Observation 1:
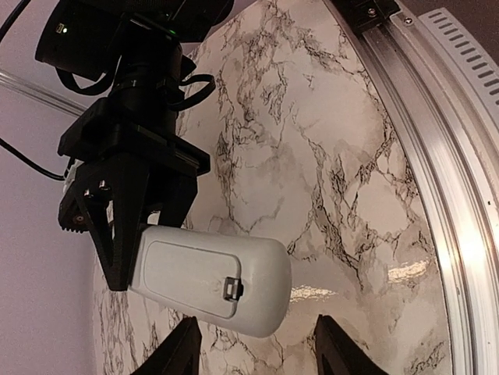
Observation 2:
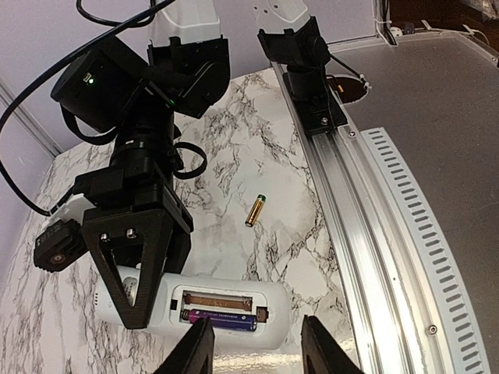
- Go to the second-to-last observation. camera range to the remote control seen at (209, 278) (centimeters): 10.9
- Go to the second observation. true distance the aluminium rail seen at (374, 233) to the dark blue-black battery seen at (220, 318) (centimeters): 19.7
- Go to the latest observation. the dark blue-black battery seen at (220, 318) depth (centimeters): 14.6
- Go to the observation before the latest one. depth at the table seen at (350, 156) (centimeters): 23.5
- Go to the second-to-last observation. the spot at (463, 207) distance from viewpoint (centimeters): 15.9
